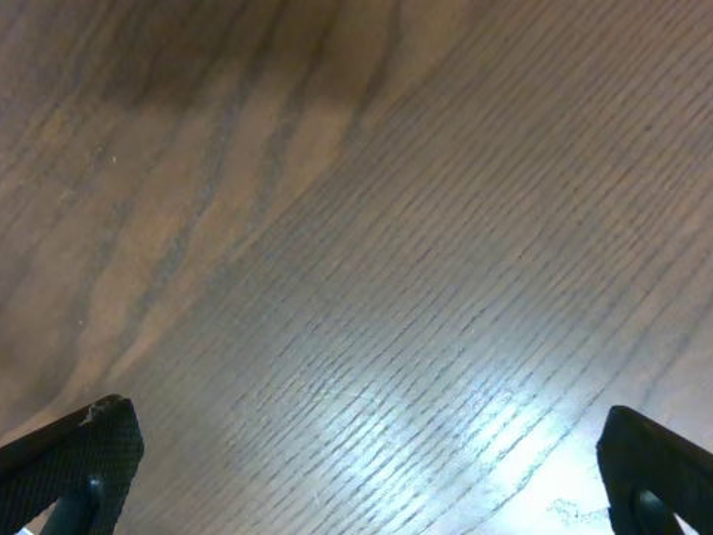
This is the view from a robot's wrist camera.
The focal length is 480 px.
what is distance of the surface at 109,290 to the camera 20.0 centimetres
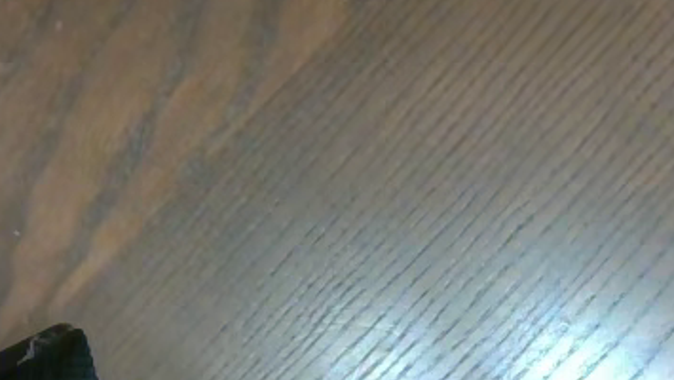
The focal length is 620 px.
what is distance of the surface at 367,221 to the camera 20.2 centimetres
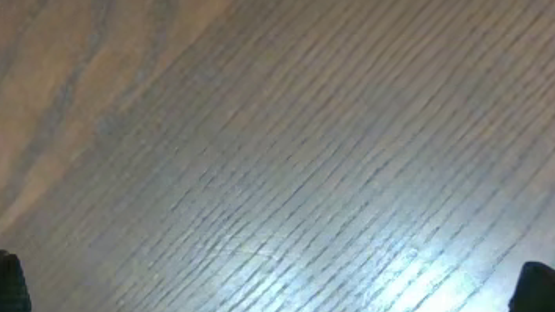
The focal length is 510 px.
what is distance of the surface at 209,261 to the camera 21.2 centimetres
